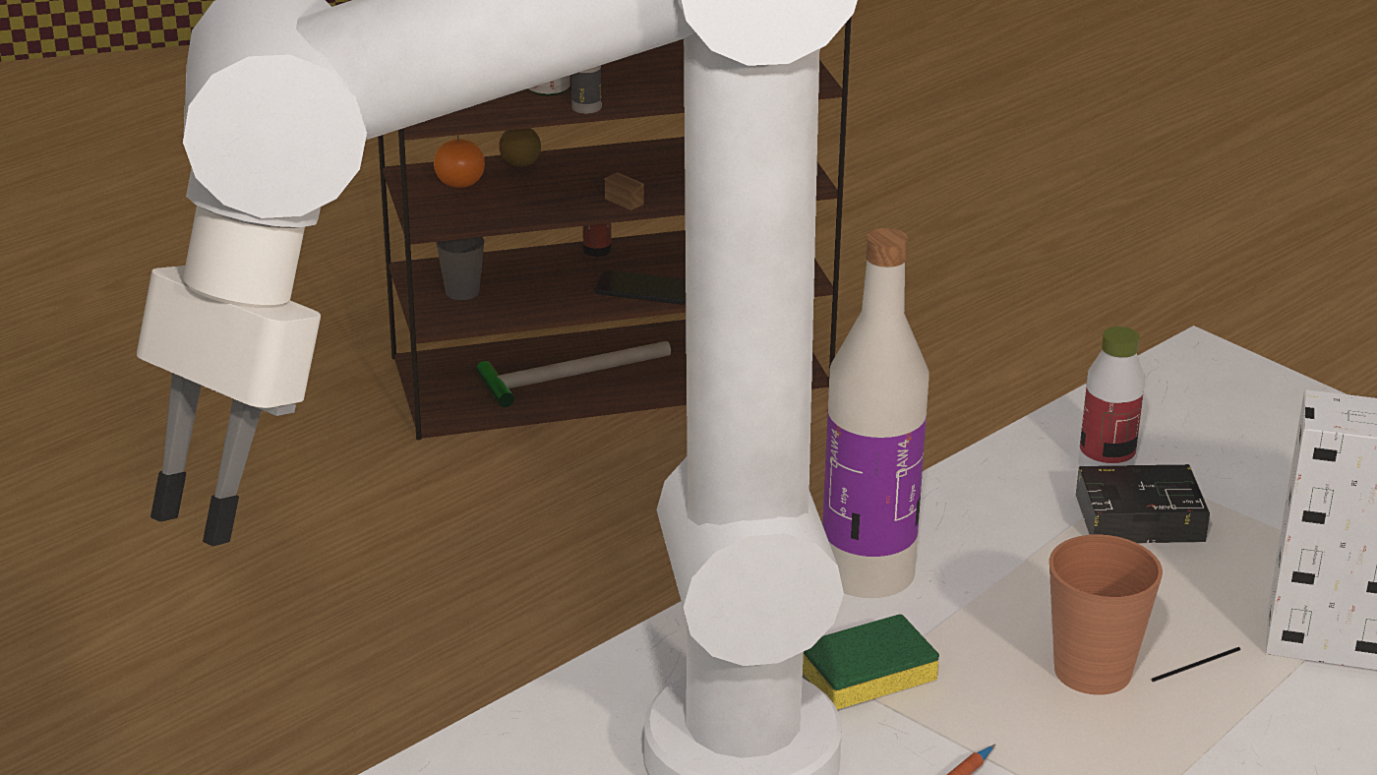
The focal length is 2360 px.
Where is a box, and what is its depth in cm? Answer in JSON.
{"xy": [1143, 503], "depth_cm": 193.0}
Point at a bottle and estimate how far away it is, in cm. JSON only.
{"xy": [876, 433], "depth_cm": 178.8}
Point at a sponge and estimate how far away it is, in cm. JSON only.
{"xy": [870, 661], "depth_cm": 175.2}
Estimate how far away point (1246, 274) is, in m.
4.21
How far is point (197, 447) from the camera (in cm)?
368.5
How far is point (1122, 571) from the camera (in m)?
1.77
